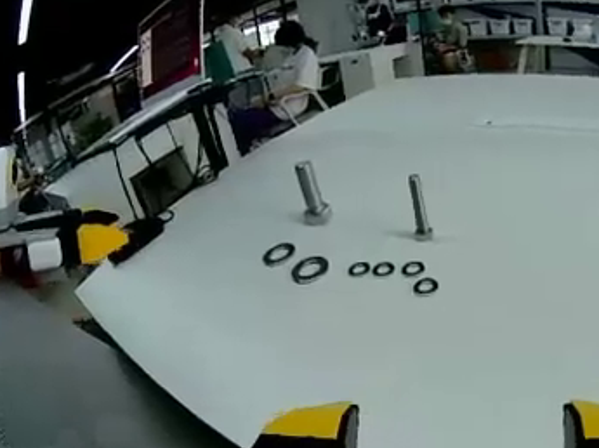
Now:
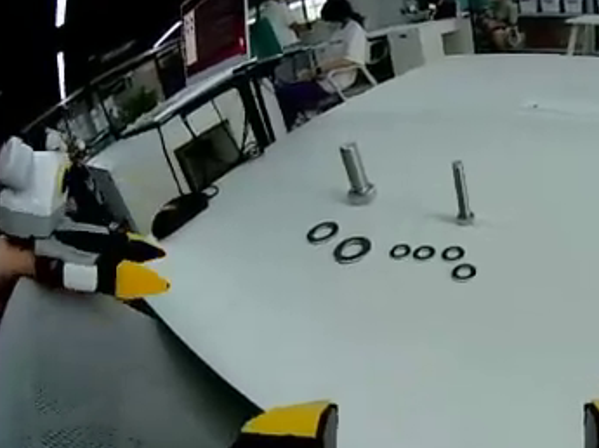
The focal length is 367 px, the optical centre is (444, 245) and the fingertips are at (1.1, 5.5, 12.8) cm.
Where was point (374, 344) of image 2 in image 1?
[337, 365]
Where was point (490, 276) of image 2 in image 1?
[453, 290]
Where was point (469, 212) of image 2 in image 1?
[428, 228]
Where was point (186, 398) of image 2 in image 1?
[152, 431]
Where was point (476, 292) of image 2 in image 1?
[439, 307]
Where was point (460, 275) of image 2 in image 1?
[421, 289]
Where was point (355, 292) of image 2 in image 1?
[313, 313]
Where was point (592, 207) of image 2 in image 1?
[552, 216]
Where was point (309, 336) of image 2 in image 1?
[270, 359]
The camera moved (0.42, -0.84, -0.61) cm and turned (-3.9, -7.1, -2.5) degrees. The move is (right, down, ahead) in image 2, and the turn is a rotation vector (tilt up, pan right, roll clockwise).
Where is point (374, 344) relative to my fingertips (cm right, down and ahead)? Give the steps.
In image 1: (337, 365)
Lens distortion: too large to triangulate
Depth ≈ 24.4 cm
Right of the camera ≈ -4.9 cm
Down from the camera ≈ 6.9 cm
Offset = (right, down, depth) − fingertips = (-4.9, 6.9, 24.4) − (1.1, 5.5, 12.8) = (-6.0, 1.4, 11.6) cm
Between the fingers? no
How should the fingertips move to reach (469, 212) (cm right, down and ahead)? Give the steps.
In image 1: (428, 228)
Lens distortion: small
With the camera's turn undone = (428, 228) rotated by (3.9, 7.1, 2.5) degrees = (475, 203)
Shift in y = 203 − 212 = -9 px, too small to triangulate
Depth ≈ 34.3 cm
Right of the camera = (x − centre x) × depth ÷ focal length = (469 − 444) × 34.3 ÷ 367 = 2.3 cm
Down from the camera = (y − centre y) × depth ÷ focal length = (212 − 245) × 34.3 ÷ 367 = -3.1 cm
Offset = (right, down, depth) − fingertips = (2.3, -3.1, 34.3) − (1.1, 5.5, 12.8) = (1.2, -8.6, 21.5) cm
Between the fingers? no
